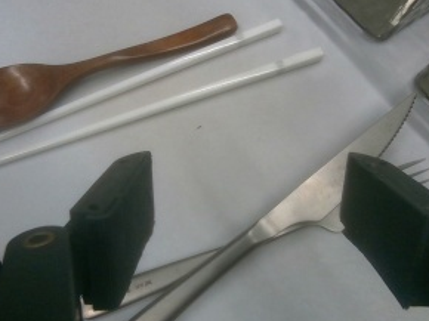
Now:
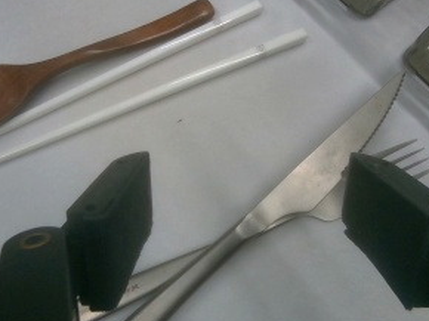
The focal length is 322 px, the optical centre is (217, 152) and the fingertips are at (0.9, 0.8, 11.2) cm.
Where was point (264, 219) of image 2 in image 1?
[275, 225]
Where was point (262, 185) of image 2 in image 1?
[273, 194]
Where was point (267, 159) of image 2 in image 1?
[279, 169]
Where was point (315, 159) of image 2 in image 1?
[327, 171]
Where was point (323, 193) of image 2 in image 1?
[333, 204]
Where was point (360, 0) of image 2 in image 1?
[375, 24]
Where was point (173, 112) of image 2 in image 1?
[193, 119]
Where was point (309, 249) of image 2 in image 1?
[317, 258]
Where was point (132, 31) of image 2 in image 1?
[158, 40]
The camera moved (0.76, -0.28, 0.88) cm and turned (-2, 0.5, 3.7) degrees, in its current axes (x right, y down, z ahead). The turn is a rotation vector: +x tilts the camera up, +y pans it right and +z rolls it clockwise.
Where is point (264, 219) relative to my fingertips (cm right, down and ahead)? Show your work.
Match in image 1: (275, 225)
Lens distortion: small
Corrected for the turn = (275, 225) rotated by (2, -0.5, -3.7) degrees = (276, 209)
Parallax in x = 276 - 264 = 12 px
Pixels from centre = 276 - 217 = 59 px
Depth = (focal length × move right - pixels from centre × move ahead) / parallax = (322 × 0.76 - 59 × 0.88) / 12 = (244.72 - 51.92) / 12 = 192.8 / 12 = 16.1 cm
Right of the camera = (x - centre x) × depth / focal length = (264 - 217) × 16.1 / 322 = 2.4 cm
Down from the camera = (y - centre y) × depth / focal length = (219 - 152) × 16.1 / 322 = 3.4 cm
Offset = (right, down, depth) - fingertips = (2.4, 3.4, 16.1) - (0.9, 0.8, 11.2) = (1.5, 2.6, 4.9) cm
Between the fingers? no
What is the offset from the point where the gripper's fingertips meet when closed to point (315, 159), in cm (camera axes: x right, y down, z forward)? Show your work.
Match in image 1: (327, 171)
Lens distortion: small
Corrected for the turn = (327, 171) rotated by (2, -0.5, -3.7) degrees = (324, 153)
Parallax in x = 324 - 315 = 9 px, too small to triangulate
Estimated depth ≈ 16.4 cm
Right of the camera = (x - centre x) × depth / focal length = (315 - 217) × 16.4 / 322 = 5.0 cm
Down from the camera = (y - centre y) × depth / focal length = (159 - 152) × 16.4 / 322 = 0.4 cm
Offset = (right, down, depth) - fingertips = (5.0, 0.4, 16.4) - (0.9, 0.8, 11.2) = (4.1, -0.4, 5.2) cm
Between the fingers? no
